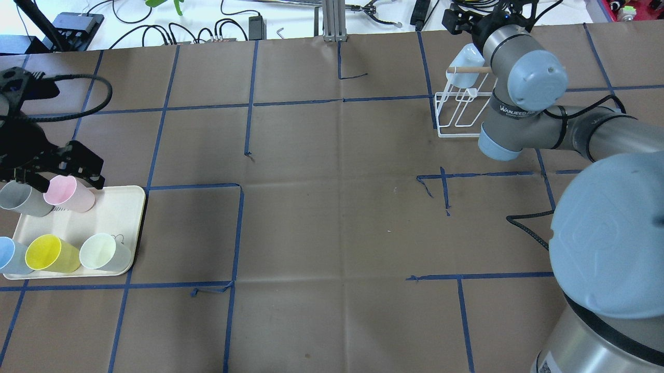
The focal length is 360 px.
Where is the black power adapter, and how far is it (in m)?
(257, 28), 1.202 m
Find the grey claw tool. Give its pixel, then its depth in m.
(370, 9), 1.214 m
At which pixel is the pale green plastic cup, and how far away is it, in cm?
(101, 252), 80.7 cm
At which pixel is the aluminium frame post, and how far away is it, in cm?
(334, 11), 97.5 cm
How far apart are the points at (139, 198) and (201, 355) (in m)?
0.41
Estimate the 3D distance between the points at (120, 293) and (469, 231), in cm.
79.0
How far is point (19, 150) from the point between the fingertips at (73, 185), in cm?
13.8
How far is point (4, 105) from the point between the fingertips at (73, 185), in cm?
18.2
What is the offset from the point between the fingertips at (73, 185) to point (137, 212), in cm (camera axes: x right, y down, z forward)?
-5.6, 6.6, 29.2
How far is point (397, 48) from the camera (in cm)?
104.9
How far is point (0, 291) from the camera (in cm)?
81.6
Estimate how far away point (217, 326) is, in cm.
76.3
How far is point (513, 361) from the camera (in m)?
0.71
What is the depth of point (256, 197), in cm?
88.2
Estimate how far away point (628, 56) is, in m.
0.99
